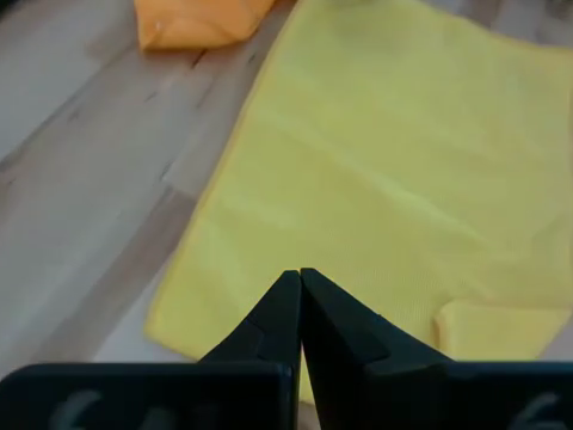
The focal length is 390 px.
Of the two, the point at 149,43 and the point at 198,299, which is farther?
the point at 149,43

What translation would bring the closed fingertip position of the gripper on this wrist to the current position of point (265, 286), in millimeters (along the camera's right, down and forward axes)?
(-17, 27, 145)

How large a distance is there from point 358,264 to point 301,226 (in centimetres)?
4.8

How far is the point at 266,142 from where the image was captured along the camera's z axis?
0.299 m

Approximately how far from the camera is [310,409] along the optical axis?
23.2 cm

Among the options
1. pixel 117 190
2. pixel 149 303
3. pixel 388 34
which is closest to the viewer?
pixel 149 303

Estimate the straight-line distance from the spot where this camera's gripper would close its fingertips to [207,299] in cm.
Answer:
14.6

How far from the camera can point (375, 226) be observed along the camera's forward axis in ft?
0.958

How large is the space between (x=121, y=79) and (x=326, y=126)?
16.6 centimetres

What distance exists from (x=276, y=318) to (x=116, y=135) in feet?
0.806

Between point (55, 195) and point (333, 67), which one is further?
point (333, 67)

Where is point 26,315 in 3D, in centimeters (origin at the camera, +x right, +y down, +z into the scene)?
(-15.2, 5.9, 21.5)

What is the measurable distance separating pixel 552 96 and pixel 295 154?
0.921ft

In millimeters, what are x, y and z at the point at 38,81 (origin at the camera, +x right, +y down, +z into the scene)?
(-184, -99, 275)

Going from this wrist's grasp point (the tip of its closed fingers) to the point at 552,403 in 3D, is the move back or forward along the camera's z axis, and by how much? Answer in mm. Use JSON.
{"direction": "back", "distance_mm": 73}

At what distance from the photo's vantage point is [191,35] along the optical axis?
0.300 metres

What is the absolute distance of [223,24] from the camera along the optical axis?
0.318 m

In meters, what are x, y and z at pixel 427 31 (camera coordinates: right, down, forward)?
(0.140, -0.183, 0.395)

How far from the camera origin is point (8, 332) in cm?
20.9

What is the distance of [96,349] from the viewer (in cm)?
21.7

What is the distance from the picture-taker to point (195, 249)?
25.3 cm

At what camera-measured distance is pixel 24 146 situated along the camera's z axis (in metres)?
0.253

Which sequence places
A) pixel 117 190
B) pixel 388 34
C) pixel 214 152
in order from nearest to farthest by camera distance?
pixel 117 190 → pixel 214 152 → pixel 388 34

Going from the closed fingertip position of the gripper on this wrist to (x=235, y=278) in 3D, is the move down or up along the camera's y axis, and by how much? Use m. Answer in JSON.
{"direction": "down", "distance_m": 0.022}

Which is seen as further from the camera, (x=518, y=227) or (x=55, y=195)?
(x=518, y=227)

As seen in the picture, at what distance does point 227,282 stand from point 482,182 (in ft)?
0.753

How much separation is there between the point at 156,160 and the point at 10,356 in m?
0.150
